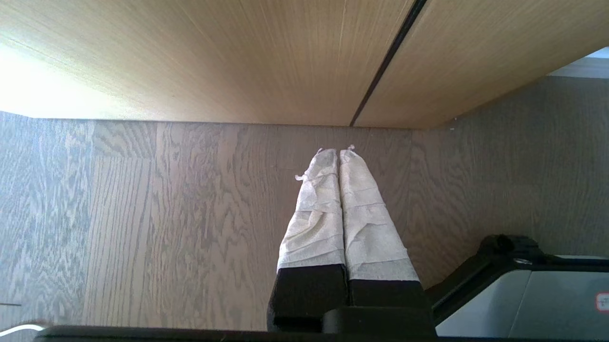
By what amount is the spot at <50, 284> deeper than the dark groove @ <382, 68>?
1: 53.2 centimetres
2: 84.8 centimetres
3: 33.4 centimetres
3
